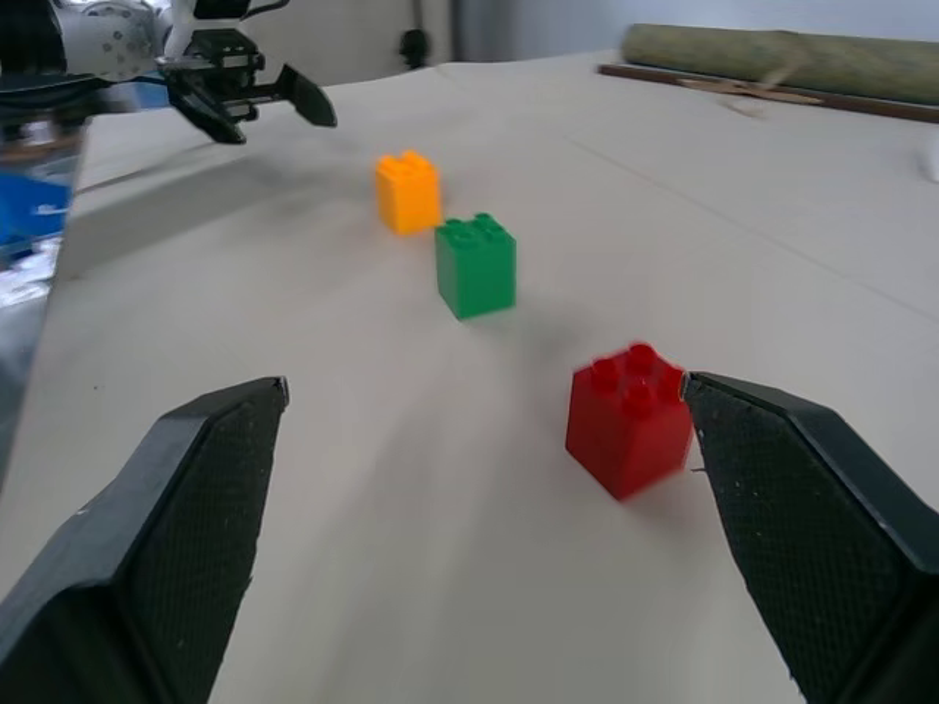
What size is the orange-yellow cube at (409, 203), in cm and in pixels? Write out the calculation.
Real size ≈ 4.8 cm
Opposite edges: (403, 153), (413, 232)
Apparent size = sqrt((413 - 403)^2 + (232 - 153)^2) = 80 px
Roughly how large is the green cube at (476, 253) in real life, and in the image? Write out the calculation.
Real size ≈ 4.6 cm
Opposite edges: (476, 217), (476, 314)
Apparent size = 314 - 217 = 97 px
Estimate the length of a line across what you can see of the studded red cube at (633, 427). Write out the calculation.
Real size ≈ 4.6 cm
Opposite edges: (599, 359), (659, 479)
Apparent size = sqrt((659 - 599)^2 + (479 - 359)^2) = 134 px
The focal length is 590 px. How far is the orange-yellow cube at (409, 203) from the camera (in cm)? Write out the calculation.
Depth = focal length * real size / apparent size = 590 * 4.8 / 80 = 35.4 cm
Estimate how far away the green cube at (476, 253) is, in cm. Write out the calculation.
Depth = focal length * real size / apparent size = 590 * 4.6 / 97 = 28.0 cm
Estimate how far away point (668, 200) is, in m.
0.393
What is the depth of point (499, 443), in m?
0.218
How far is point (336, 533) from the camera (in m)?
0.189
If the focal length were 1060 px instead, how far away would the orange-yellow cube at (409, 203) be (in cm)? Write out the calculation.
Depth = focal length * real size / apparent size = 1060 * 4.8 / 80 = 63.6 cm
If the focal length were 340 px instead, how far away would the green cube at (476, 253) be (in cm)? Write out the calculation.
Depth = focal length * real size / apparent size = 340 * 4.6 / 97 = 16.1 cm
